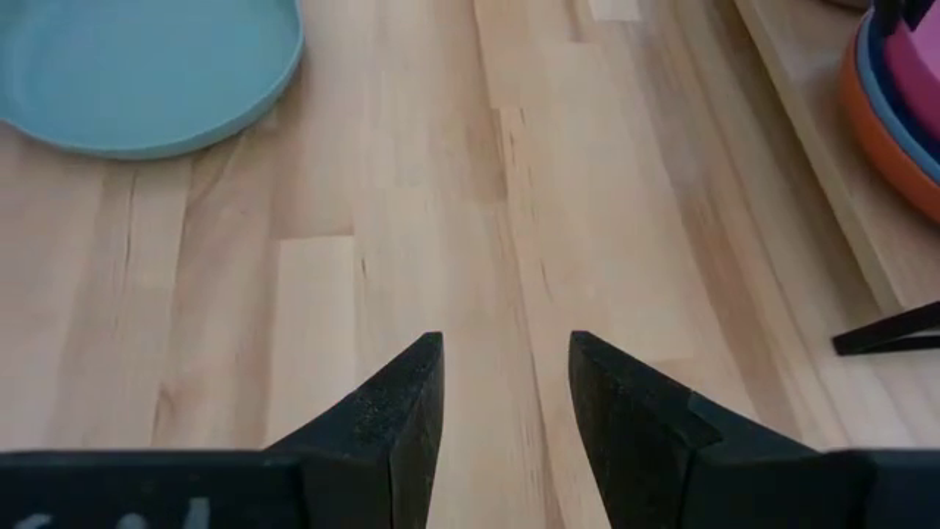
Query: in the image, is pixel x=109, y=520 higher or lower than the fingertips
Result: lower
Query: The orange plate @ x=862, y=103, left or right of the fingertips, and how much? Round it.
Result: 20 cm right
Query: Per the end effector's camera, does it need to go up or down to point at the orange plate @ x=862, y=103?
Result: up
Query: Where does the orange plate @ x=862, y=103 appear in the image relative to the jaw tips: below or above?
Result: above
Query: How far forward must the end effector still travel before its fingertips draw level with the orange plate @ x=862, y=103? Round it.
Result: 17 cm
